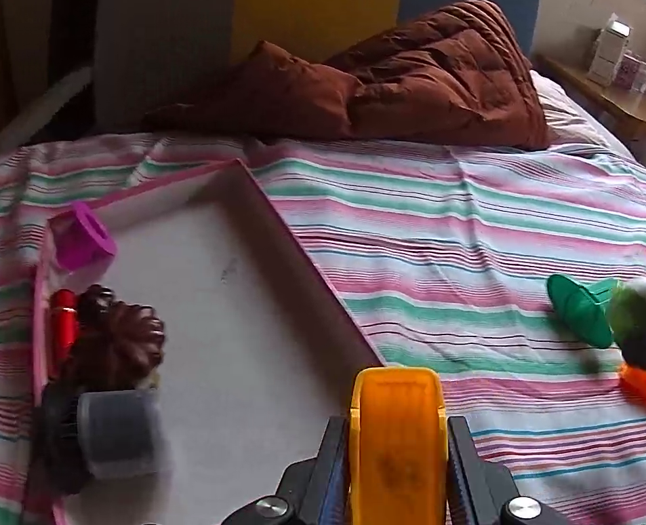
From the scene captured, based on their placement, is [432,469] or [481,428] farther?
[481,428]

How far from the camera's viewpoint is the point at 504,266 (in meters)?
0.336

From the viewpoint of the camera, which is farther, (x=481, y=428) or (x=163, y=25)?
(x=163, y=25)

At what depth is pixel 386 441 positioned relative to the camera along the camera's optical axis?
9.8cm

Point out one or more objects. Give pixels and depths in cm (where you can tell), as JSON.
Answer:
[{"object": "grey capped cylinder", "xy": [118, 433], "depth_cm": 16.6}, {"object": "wooden side table", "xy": [630, 108], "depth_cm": 84.2}, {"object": "pink-rimmed white tray", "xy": [297, 250], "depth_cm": 28.2}, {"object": "red cylinder", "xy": [65, 318], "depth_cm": 23.6}, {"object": "magenta ring", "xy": [84, 237]}, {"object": "brown quilt", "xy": [426, 74], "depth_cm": 49.9}]

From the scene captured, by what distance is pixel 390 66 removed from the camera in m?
0.557

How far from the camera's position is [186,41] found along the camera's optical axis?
2.842ft

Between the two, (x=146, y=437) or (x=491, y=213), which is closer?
(x=146, y=437)

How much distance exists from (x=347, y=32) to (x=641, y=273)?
2.667 feet

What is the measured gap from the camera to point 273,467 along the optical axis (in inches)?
7.72

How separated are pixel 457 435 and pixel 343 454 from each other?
0.030m

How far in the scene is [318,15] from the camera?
852mm

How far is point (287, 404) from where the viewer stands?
0.735 ft

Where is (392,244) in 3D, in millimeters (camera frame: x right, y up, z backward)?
(56, 15, -340)

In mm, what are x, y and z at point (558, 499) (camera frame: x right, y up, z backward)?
(129, -132, -178)

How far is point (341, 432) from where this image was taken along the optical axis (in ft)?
0.343

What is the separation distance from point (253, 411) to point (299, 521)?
157 millimetres

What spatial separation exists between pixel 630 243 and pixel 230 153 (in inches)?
18.41
